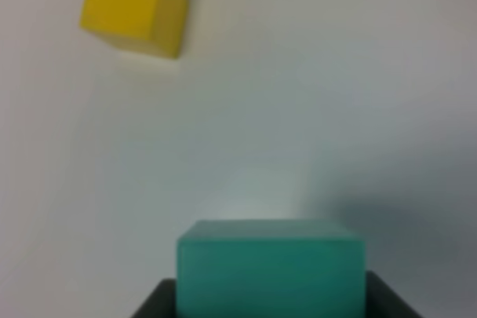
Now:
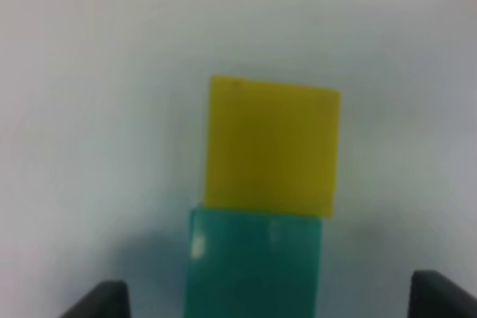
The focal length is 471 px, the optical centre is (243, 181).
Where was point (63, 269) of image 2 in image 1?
[45, 79]
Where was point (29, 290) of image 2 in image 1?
[28, 88]
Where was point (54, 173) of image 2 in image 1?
[48, 28]
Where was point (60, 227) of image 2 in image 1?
[47, 57]
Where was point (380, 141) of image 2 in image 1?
[223, 14]
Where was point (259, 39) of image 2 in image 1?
out of view
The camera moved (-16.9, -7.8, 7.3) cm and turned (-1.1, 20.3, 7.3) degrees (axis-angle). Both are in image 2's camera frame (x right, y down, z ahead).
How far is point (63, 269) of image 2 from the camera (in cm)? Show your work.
In image 1: (45, 79)
Lens distortion: small
With the camera's turn undone = (45, 79) rotated by (1.1, -20.3, -7.3) degrees = (-216, 86)
Parallax in x = -216 - 63 = -279 px
Pixels from centre = -216 - 243 = -459 px
Depth = (focal length * move right - pixels from centre * move ahead) / parallax = (471 * (-16.9) - (-459) * 7.3) / (-279) = (-7959.9 - (-3350.7)) / (-279) = -4609.2 / (-279) = 16.5 cm
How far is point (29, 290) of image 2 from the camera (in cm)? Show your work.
In image 1: (28, 88)
Lens distortion: small
With the camera's turn undone = (28, 88) rotated by (1.1, -20.3, -7.3) degrees = (-242, 99)
Parallax in x = -242 - 29 = -271 px
Pixels from centre = -242 - 243 = -485 px
Depth = (focal length * move right - pixels from centre * move ahead) / parallax = (471 * (-16.9) - (-485) * 7.3) / (-271) = (-7959.9 - (-3540.5)) / (-271) = -4419.4 / (-271) = 16.3 cm
